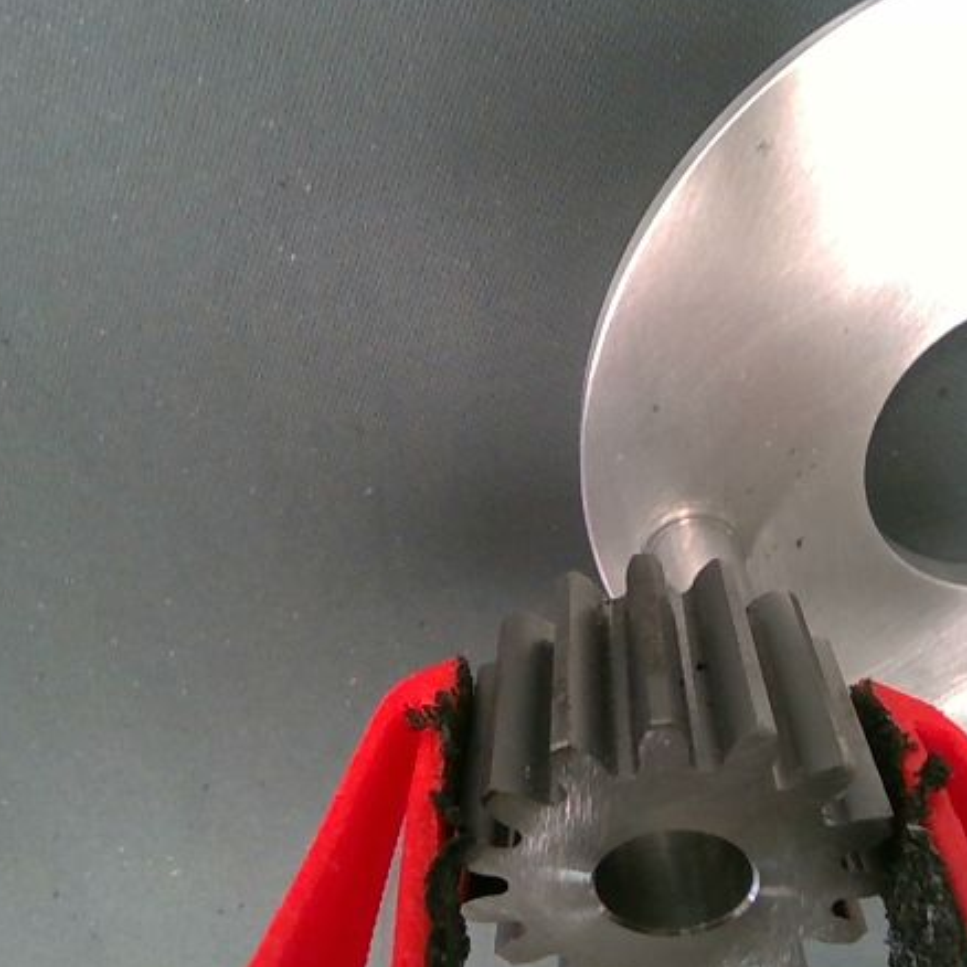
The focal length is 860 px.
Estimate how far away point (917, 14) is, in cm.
10.0
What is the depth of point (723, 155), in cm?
10.8
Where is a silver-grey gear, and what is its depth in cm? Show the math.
Position in the image: (676, 804)
Edge pixels: (468, 761), (887, 802)
Size in the image = √((887 - 468)² + (802 - 761)²) = 421 px
Physical size ≈ 3.9 cm
Depth = focal length · physical size / size in the image = 860 · 3.9 / 421 = 8.0 cm
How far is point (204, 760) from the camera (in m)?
0.162
